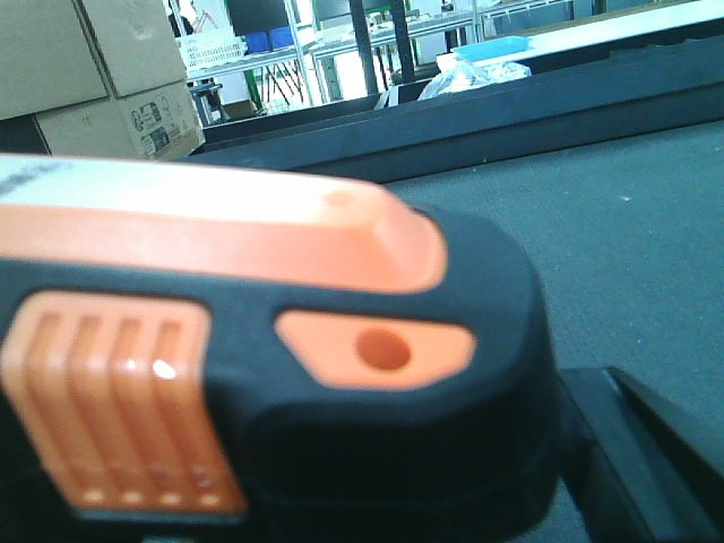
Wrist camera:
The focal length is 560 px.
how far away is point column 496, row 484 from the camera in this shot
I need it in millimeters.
66mm.

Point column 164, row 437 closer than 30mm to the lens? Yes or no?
No.

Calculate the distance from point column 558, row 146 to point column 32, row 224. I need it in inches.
25.4in.

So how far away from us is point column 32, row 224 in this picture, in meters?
0.072m.

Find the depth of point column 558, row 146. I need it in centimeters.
64.7cm.

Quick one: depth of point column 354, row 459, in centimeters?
6.1cm.

